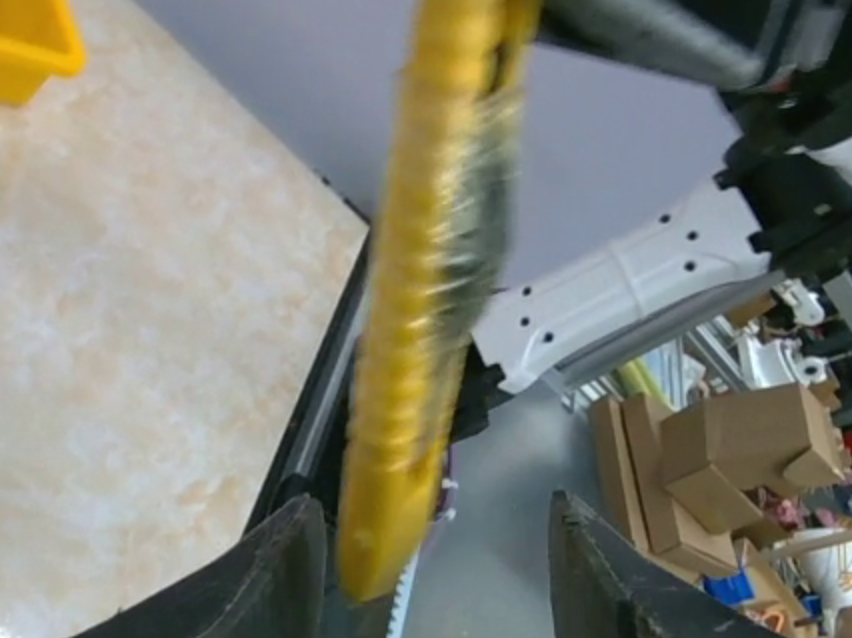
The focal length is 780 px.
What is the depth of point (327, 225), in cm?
74.8
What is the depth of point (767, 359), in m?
1.468
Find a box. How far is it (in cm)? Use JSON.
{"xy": [679, 537], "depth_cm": 84.6}
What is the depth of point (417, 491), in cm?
10.9
